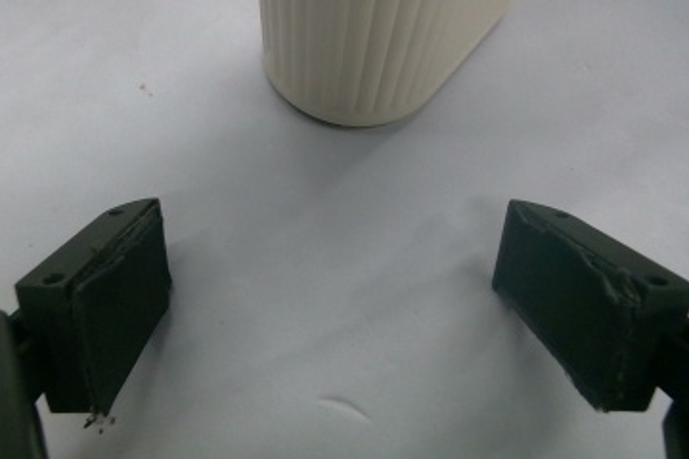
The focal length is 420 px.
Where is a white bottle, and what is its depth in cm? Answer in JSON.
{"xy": [364, 56], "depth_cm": 9.8}
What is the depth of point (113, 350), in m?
0.072
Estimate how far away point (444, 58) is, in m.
0.110
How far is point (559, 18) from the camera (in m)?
0.143
